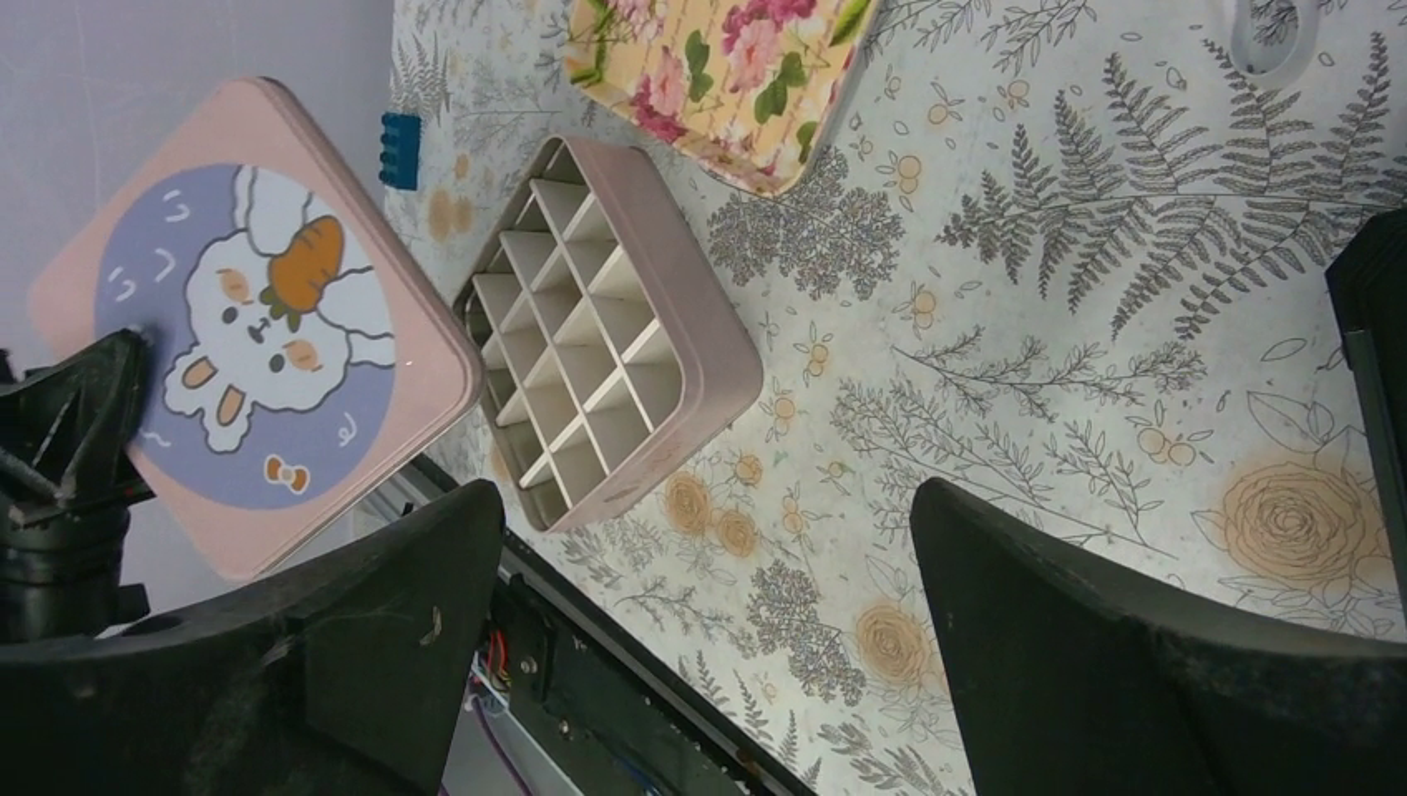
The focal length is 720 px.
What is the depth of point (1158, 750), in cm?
6.7
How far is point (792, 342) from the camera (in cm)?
37.1
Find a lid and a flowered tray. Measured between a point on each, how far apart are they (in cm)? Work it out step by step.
Lid: pixel (241, 257), depth ~ 32.8 cm
Flowered tray: pixel (720, 70), depth ~ 37.9 cm
Gap in the image plane ~ 24.8 cm
Depth gap = 37.9 - 32.8 = 5.1 cm
Total distance = sqrt(gap in the image plane**2 + depth gap**2) = sqrt(24.8**2 + 5.1**2) = 25.3 cm
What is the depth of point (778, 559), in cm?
39.2
